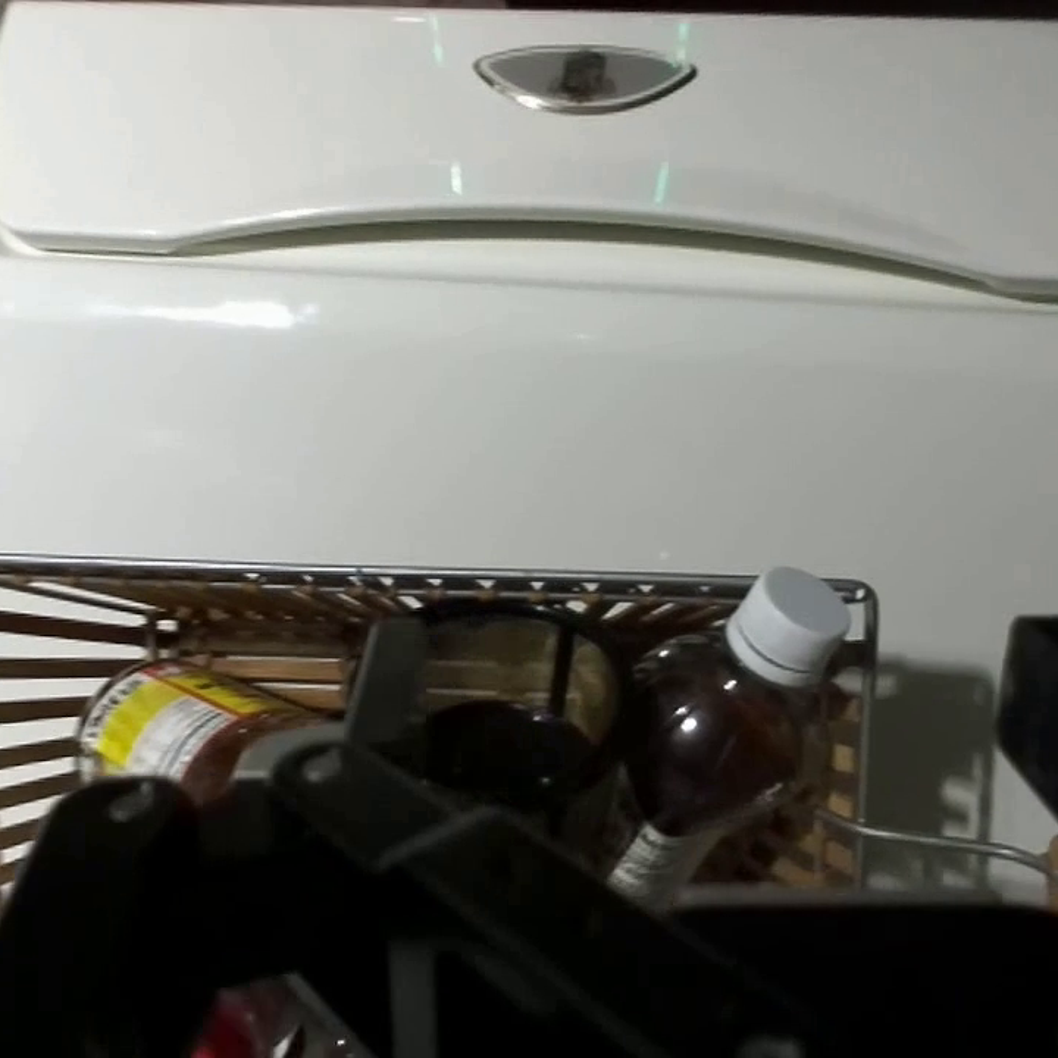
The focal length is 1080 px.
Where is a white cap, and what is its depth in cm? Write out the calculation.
Position in the image: (785, 629)
Edges: (759, 674), (817, 577)
Size in pixels = √((817 − 759)² + (674 − 577)²) = 113 px
True size ≈ 3.5 cm
Depth = focal length × true size / size in pixels = 1080 × 3.5 / 113 = 33.5 cm
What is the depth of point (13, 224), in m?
0.479
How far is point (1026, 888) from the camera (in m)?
0.441
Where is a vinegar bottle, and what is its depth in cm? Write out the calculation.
Position in the image: (733, 678)
Edges: (647, 714), (802, 762)
Size in pixels = √((802 − 647)² + (762 − 714)²) = 162 px
True size ≈ 5.1 cm
Depth = focal length × true size / size in pixels = 1080 × 5.1 / 162 = 34.0 cm
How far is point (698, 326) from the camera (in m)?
0.431
